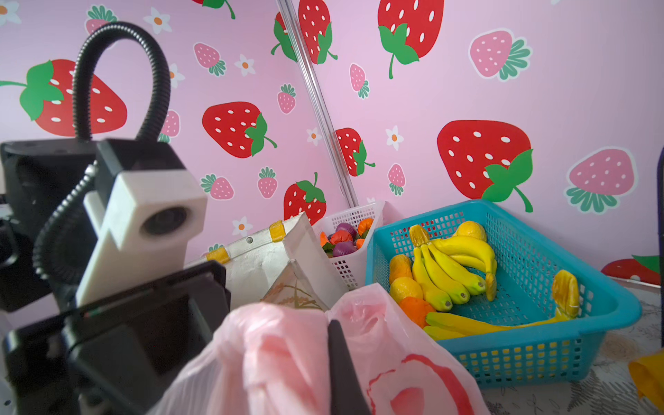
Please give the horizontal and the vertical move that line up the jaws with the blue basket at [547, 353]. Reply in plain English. Approximately 22.4 centimeters right and 14.6 centimeters down.
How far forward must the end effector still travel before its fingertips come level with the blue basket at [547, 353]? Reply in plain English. About 8.1 centimeters, forward only.
